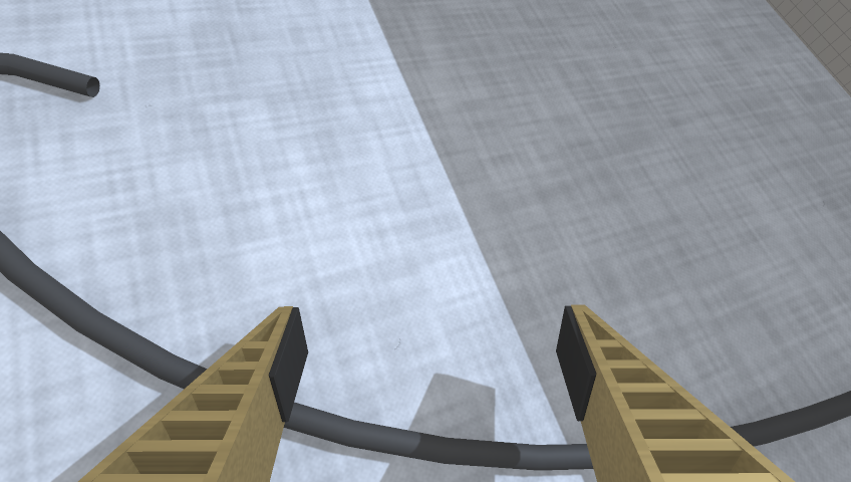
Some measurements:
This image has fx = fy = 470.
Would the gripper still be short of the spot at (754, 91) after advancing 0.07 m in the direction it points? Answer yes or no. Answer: Yes
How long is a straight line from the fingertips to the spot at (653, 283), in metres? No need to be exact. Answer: Distance is 0.07 m.
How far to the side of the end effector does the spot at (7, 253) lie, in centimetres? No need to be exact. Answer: Roughly 9 cm to the left.
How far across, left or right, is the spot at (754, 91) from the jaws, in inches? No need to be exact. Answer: 5 in to the right to line up with the spot at (754, 91).
